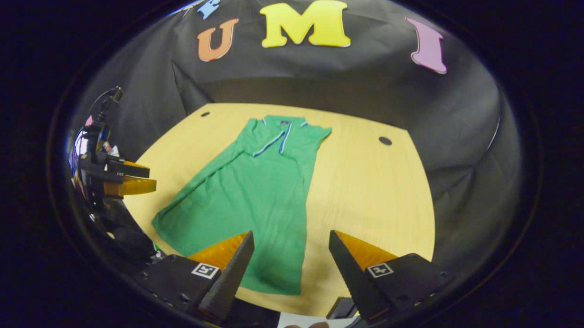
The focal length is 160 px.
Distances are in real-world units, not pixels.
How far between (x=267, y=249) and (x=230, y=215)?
4.29 inches

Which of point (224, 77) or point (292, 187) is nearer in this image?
point (292, 187)

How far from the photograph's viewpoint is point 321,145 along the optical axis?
1.515ft

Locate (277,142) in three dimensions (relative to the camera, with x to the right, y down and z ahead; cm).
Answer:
(-4.5, -7.3, 45.8)

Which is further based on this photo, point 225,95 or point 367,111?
point 225,95

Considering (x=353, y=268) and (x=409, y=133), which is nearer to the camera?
(x=353, y=268)

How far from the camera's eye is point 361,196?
31.7cm

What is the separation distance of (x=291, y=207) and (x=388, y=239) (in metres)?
0.227

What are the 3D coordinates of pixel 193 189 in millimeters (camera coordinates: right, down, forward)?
(-244, 69, 314)

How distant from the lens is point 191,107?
2.627 feet

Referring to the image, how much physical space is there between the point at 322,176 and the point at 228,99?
715mm

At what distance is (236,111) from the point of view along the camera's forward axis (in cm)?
66.2

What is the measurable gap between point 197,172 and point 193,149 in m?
0.140

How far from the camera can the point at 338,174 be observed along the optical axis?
36.9 cm

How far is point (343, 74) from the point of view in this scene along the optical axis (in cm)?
43.6

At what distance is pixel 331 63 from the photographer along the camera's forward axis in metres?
0.415

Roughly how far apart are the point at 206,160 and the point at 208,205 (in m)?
0.178

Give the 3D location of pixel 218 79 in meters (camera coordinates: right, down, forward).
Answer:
(-0.380, -0.502, 0.607)

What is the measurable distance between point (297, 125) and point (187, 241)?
0.523 metres

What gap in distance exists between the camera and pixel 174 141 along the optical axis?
19.68 inches

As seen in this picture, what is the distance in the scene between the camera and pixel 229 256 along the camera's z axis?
8.8cm

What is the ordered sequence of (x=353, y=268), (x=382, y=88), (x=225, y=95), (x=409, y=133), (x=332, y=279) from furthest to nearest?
(x=225, y=95) → (x=409, y=133) → (x=382, y=88) → (x=332, y=279) → (x=353, y=268)

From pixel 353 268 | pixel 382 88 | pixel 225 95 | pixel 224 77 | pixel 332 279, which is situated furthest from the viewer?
pixel 225 95
